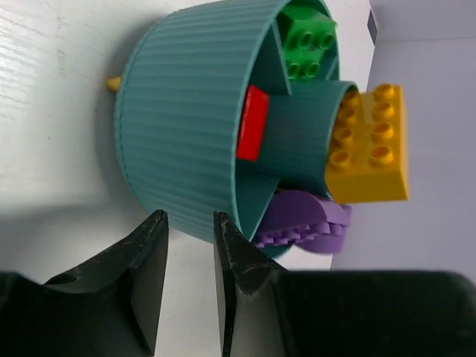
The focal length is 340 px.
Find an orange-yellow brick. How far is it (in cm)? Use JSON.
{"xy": [367, 162], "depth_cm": 14.5}
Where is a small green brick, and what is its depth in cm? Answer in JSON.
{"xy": [308, 32], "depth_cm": 16.5}
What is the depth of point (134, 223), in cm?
23.2
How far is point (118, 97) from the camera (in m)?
0.180
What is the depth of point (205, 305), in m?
0.334
